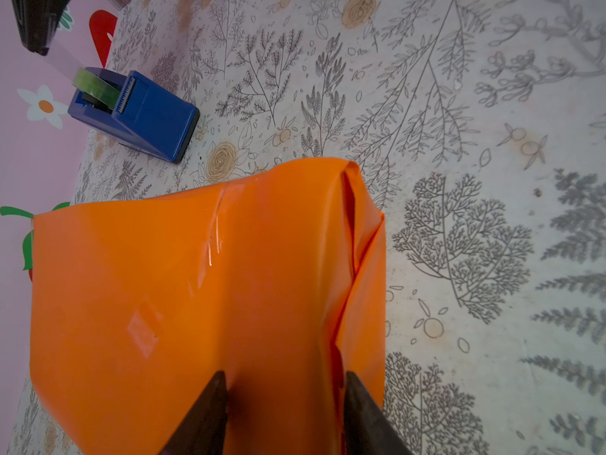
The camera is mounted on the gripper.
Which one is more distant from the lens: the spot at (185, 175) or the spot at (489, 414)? The spot at (185, 175).
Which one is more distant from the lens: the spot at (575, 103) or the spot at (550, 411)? The spot at (575, 103).
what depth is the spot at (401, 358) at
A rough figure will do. Somewhere near 14 centimetres.
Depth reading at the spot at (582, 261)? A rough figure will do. Close to 12 centimetres.
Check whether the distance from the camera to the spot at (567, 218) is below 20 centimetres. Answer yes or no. Yes.
